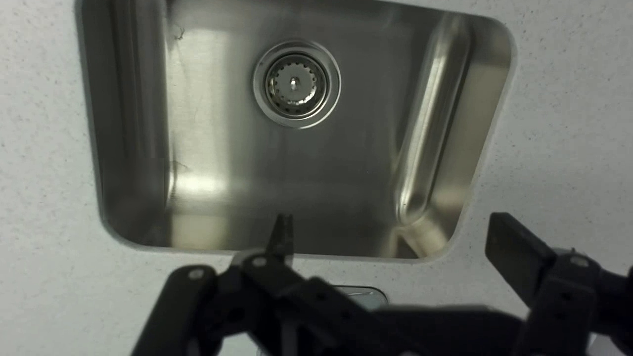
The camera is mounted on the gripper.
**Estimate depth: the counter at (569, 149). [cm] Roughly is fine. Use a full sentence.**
From the viewpoint of this photo, the counter at (569, 149) is 38 cm away.

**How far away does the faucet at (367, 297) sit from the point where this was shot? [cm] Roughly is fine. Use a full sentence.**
In camera coordinates, the faucet at (367, 297) has a depth of 43 cm.

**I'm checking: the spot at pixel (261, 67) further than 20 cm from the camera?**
Yes

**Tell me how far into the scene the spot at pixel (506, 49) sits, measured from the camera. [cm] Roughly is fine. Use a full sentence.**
From the viewpoint of this photo, the spot at pixel (506, 49) is 34 cm away.

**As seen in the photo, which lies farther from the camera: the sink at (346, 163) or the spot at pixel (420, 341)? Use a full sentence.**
Comparing the sink at (346, 163) with the spot at pixel (420, 341), the object at greater depth is the sink at (346, 163).

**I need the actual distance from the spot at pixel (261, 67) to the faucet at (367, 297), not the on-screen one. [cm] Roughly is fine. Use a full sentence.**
Measured point to point, the spot at pixel (261, 67) and the faucet at (367, 297) are 32 cm apart.

